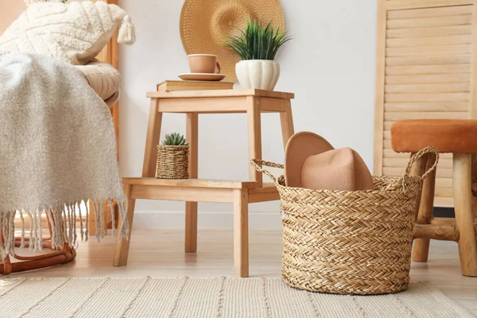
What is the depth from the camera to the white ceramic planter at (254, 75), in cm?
338.7
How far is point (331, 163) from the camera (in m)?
3.063
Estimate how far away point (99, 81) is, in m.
3.351
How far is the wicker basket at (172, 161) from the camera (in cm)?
334.1
